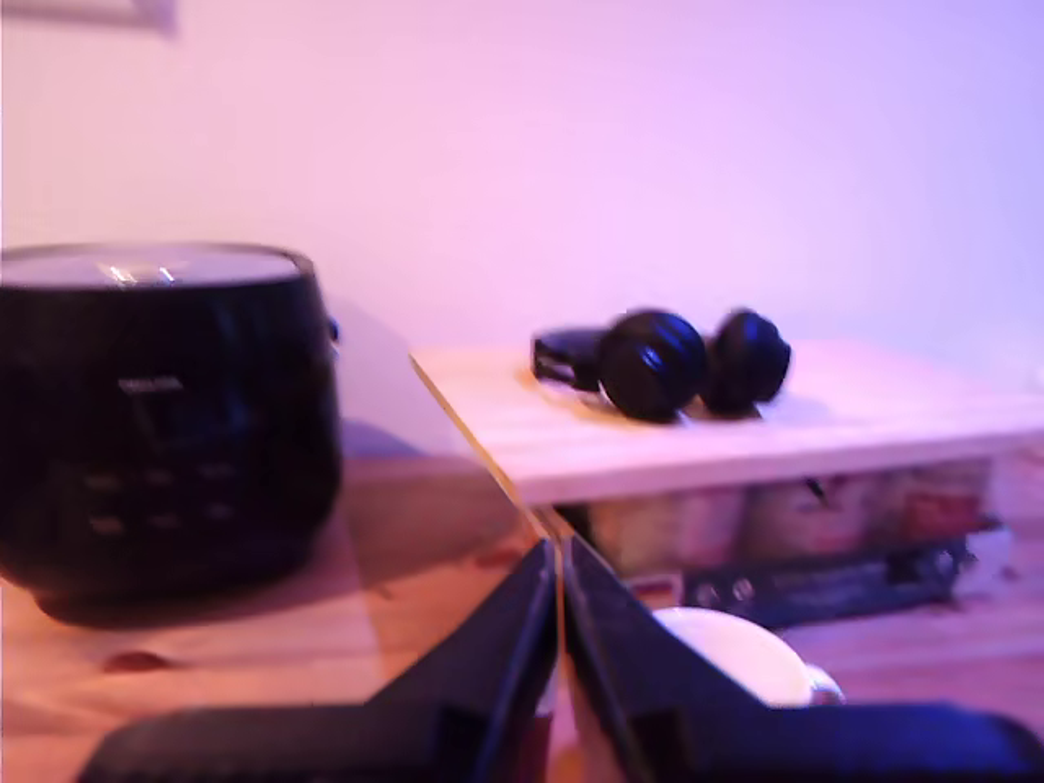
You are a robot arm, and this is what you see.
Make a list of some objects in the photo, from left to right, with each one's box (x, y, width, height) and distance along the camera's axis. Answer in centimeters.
- black rice cooker: [0, 245, 341, 355], 43.4 cm
- black headphones: [532, 310, 259, 112], 45.7 cm
- black electronic device: [556, 506, 454, 124], 49.4 cm
- white mug: [652, 607, 193, 101], 33.9 cm

